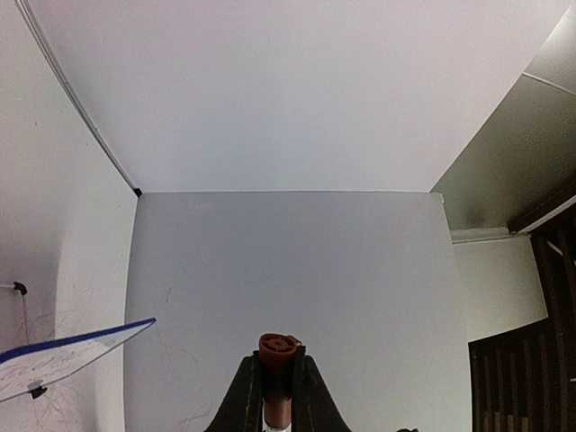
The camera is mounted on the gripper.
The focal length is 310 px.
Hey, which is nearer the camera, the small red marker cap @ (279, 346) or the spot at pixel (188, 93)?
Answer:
The small red marker cap @ (279, 346).
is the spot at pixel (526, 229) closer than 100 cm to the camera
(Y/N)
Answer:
N.
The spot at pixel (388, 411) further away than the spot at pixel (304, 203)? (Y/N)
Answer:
N.
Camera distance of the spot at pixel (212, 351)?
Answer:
71.7 cm.
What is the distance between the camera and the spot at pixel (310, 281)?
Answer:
81.6 cm.
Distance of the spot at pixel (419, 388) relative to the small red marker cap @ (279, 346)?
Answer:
84.3 cm.
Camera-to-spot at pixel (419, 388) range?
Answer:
68.8 cm.
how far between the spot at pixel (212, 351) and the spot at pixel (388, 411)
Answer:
49.6 cm.
